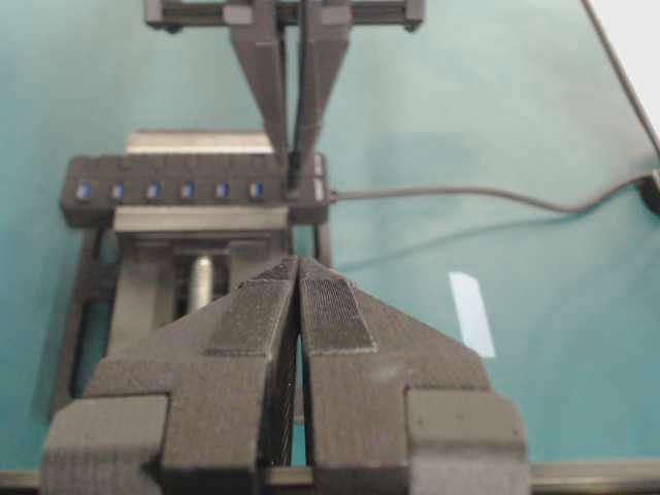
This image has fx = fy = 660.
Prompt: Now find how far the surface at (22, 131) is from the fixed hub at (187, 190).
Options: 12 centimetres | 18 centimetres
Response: 18 centimetres

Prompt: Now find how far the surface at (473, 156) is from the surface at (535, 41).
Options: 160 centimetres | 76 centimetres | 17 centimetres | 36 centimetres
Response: 17 centimetres

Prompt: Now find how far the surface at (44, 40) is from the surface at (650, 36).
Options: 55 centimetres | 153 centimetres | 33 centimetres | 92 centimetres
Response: 55 centimetres

